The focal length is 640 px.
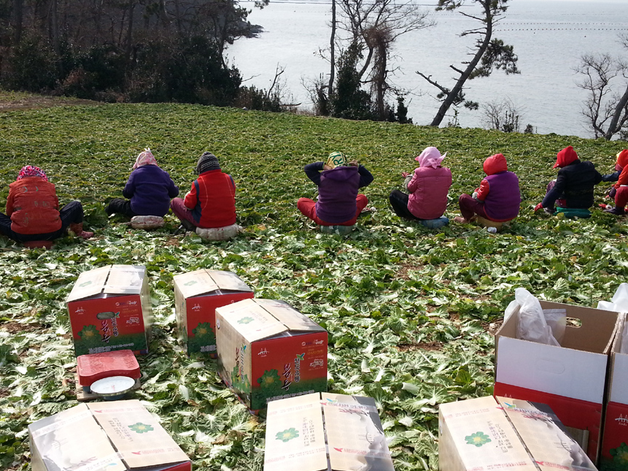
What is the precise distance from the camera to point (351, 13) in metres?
36.9

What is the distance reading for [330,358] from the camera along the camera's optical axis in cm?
475

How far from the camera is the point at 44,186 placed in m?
7.53

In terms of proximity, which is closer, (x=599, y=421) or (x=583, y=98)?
(x=599, y=421)

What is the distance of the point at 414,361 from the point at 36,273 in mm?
4139

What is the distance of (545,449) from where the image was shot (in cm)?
281

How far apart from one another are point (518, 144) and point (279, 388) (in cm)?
1476

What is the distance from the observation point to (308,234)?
329 inches

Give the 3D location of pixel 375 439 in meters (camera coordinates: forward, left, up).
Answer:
(2.89, -0.28, -0.93)

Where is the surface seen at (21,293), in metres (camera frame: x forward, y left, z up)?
(6.00, 2.79, -0.55)

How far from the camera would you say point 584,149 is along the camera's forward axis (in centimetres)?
1646

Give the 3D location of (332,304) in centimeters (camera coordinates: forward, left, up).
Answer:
(591, -17, -64)

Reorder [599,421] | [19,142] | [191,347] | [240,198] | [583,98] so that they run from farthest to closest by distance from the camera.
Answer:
[583,98]
[19,142]
[240,198]
[191,347]
[599,421]

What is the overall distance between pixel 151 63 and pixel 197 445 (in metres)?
30.6

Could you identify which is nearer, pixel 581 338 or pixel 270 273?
pixel 581 338

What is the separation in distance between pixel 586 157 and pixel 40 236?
1266 cm

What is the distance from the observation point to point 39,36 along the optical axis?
32.0 meters

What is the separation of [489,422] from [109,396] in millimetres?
2449

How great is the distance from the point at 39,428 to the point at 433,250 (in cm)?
550

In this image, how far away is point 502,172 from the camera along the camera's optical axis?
8576 millimetres

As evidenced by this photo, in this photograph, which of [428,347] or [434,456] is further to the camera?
[428,347]

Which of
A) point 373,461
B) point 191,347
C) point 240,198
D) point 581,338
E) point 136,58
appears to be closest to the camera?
point 373,461

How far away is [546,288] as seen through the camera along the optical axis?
245 inches
